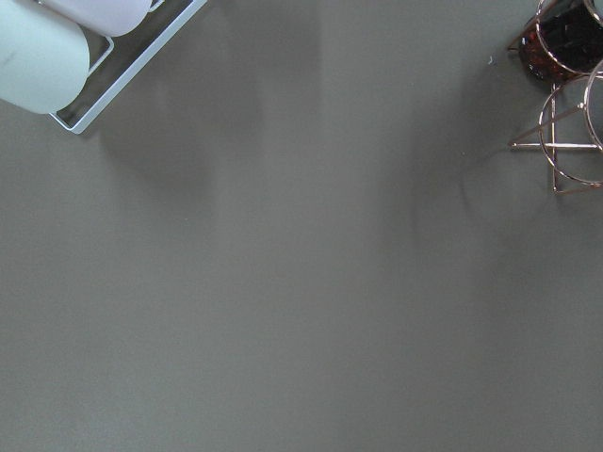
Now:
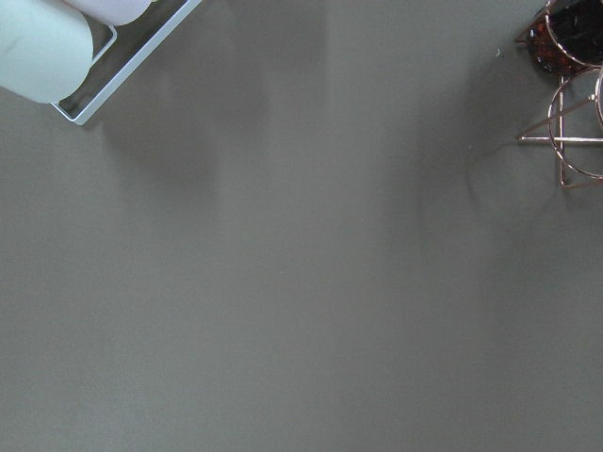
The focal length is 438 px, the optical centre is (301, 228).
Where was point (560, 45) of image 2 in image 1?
[550, 53]
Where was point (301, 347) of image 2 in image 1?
[297, 353]
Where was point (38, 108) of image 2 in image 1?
[36, 118]
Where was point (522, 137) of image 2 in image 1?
[514, 144]
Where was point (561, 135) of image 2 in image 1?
[553, 141]
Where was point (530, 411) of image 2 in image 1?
[525, 414]
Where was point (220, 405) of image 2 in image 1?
[218, 411]
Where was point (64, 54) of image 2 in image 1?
[61, 65]
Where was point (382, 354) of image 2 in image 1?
[378, 359]
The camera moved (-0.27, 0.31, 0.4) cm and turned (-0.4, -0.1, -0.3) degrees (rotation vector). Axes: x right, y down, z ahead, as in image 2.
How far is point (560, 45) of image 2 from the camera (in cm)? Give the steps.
Match in image 1: (550, 53)
Lens distortion: small
Without the rotation = (550, 53) rotated by (0.4, 0.1, 0.3) degrees = (553, 51)
Disparity in x = 553 - 560 = -7 px, too small to triangulate
Depth by eye ≈ 34.2 cm
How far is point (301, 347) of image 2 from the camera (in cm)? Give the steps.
Match in image 1: (297, 353)
Lens distortion: small
Without the rotation = (297, 353) rotated by (0.4, 0.1, 0.3) degrees = (297, 350)
Disparity in x = 297 - 301 = -4 px, too small to triangulate
Depth by eye ≈ 39.2 cm
